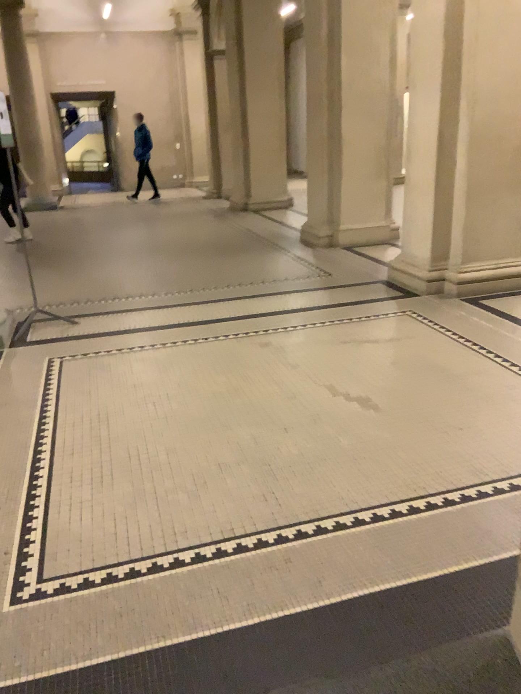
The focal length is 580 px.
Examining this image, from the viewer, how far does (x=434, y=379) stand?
3.48 m

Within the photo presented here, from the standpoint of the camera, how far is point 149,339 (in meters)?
4.38

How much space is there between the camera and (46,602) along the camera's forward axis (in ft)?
6.35

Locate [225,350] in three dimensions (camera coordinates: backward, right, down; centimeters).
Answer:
(-410, -24, 7)

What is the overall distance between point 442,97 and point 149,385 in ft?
11.1

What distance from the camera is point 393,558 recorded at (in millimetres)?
2066

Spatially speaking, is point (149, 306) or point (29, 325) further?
point (149, 306)

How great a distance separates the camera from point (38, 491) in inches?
100

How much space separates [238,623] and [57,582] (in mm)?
667

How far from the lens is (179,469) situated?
8.73ft

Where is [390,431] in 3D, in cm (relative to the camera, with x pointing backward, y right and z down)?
(-293, 66, 46)

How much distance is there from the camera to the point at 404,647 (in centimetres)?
170

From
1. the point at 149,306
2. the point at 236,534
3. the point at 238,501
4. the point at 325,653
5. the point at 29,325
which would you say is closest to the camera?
the point at 325,653

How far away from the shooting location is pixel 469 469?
8.42 ft

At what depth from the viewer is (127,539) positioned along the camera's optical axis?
7.26ft

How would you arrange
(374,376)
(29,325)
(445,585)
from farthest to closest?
(29,325) → (374,376) → (445,585)

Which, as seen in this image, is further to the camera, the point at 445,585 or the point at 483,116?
the point at 483,116

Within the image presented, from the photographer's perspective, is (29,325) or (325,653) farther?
(29,325)

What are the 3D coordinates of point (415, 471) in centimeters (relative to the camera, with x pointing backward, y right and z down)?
(-257, 69, 59)

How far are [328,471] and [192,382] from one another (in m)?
1.26

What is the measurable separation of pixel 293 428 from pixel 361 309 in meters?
2.12

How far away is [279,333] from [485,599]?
2735 mm

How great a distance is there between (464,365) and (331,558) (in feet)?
6.51
